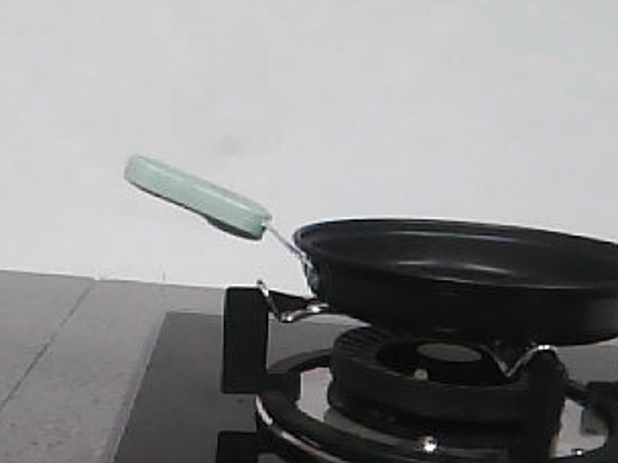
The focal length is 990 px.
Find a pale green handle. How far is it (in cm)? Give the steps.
Pixel: (224, 208)
Edges: (126, 166), (266, 226)
Size in pixels = sqrt((266 - 126)^2 + (226 - 166)^2) = 152 px
Actual size: about 5.9 cm
Depth = focal length * actual size / size in pixels = 990 * 5.9 / 152 = 38.4 cm
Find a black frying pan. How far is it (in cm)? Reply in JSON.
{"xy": [468, 305], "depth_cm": 37.6}
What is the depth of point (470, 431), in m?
0.424
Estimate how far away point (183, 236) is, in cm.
73.5
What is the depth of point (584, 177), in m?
0.720
